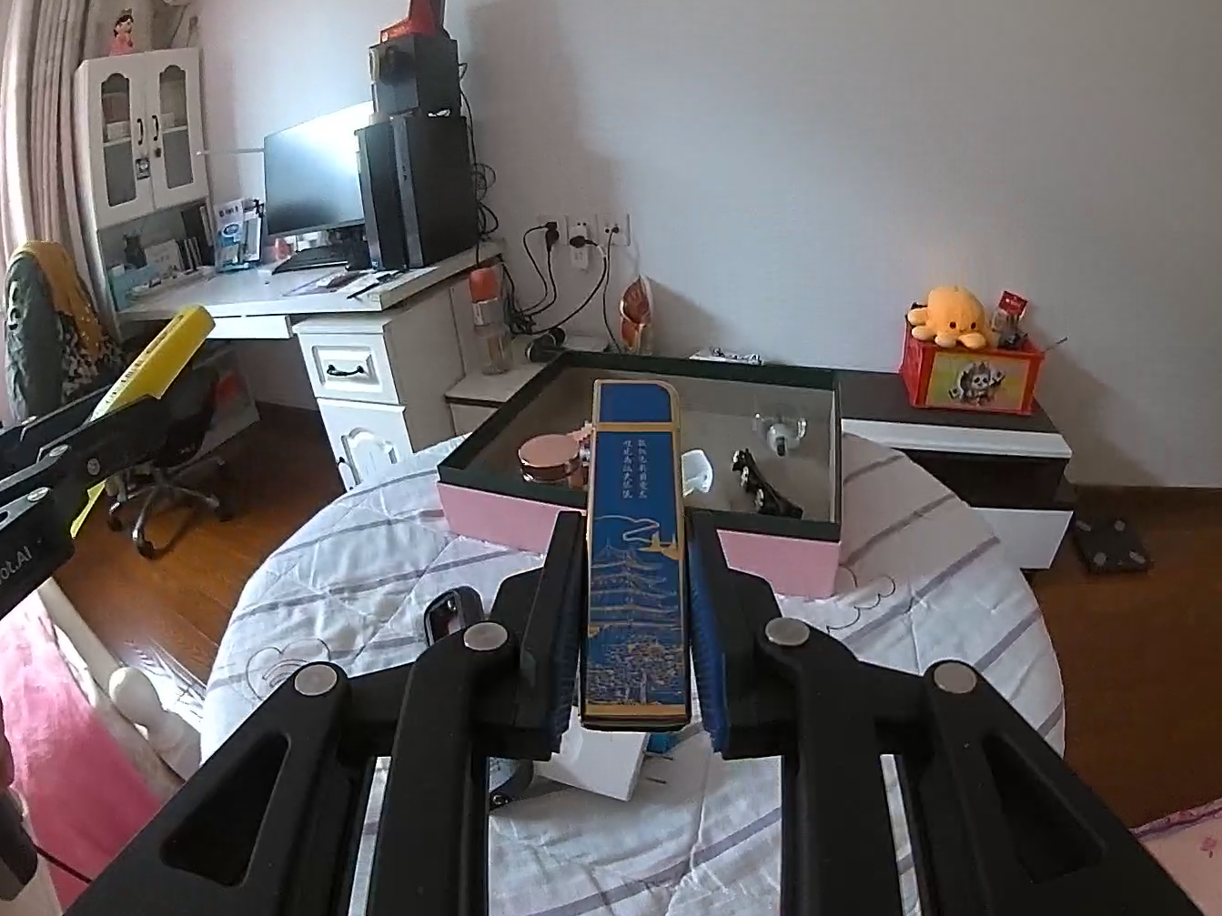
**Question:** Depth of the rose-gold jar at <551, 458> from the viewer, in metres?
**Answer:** 0.393

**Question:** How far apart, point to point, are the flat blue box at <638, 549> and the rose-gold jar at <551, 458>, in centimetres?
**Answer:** 29.5

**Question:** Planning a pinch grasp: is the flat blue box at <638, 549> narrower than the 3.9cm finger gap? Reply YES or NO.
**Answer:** YES.

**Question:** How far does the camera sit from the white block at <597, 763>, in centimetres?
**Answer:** 21.3

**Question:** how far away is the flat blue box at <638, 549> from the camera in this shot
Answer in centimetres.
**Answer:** 10.4

